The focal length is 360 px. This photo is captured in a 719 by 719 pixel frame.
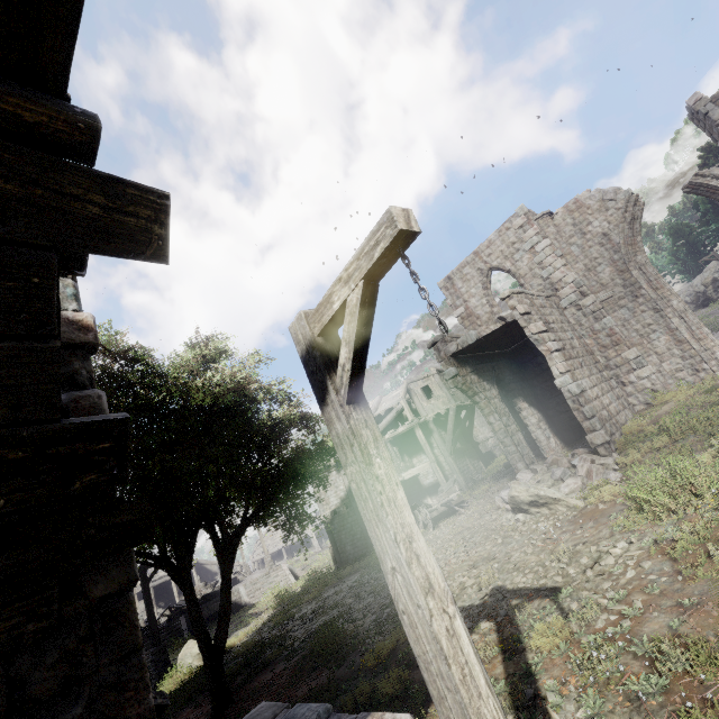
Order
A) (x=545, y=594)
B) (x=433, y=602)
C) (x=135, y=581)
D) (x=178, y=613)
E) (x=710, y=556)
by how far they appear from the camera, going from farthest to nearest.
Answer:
(x=178, y=613), (x=545, y=594), (x=710, y=556), (x=135, y=581), (x=433, y=602)

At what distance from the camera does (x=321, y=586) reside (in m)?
18.8

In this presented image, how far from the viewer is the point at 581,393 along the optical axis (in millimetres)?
12422

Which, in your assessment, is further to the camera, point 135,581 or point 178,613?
point 178,613

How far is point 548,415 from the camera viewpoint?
57.4 ft

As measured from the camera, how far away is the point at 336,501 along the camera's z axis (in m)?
23.1

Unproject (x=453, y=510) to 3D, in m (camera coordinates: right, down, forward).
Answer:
(4.76, 7.67, 18.25)

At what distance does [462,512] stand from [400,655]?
9.21 meters

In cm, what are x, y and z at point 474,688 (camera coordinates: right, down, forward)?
(72, 205, 225)

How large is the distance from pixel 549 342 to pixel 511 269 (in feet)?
21.9

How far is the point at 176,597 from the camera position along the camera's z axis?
40.3m

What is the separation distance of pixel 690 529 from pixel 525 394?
450 inches

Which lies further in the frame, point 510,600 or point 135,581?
point 510,600

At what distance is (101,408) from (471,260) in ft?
64.8

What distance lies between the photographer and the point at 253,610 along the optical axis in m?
25.5

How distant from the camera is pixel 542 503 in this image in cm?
997

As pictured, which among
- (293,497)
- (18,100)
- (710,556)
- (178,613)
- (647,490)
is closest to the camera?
(18,100)

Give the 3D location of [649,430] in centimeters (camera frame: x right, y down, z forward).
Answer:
(909, 223, 1126)

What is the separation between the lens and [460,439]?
2744 cm

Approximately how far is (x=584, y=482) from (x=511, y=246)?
1242cm

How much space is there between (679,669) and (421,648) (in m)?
3.55

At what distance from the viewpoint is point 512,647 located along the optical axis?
558 cm

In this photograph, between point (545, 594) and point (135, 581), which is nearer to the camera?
point (135, 581)
